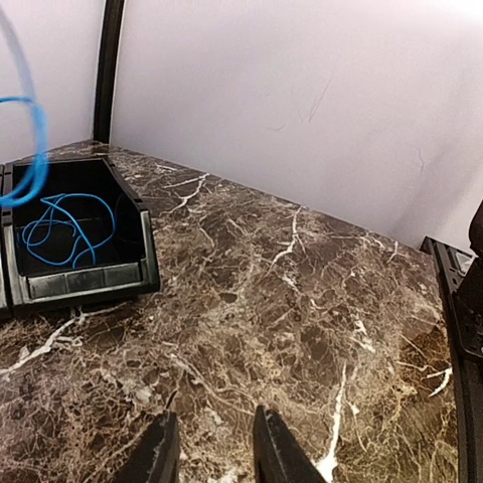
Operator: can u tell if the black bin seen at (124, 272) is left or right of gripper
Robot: Left.
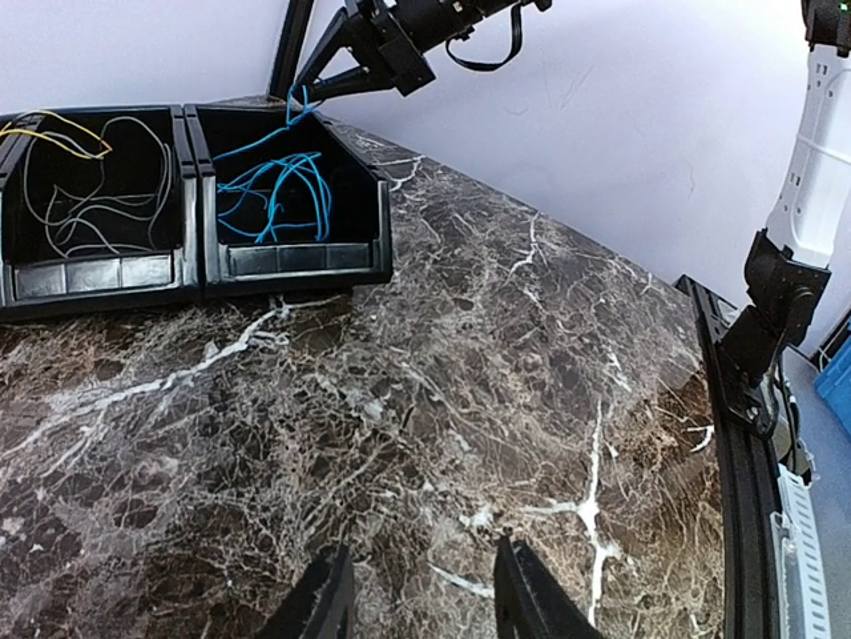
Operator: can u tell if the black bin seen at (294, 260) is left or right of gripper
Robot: Left.
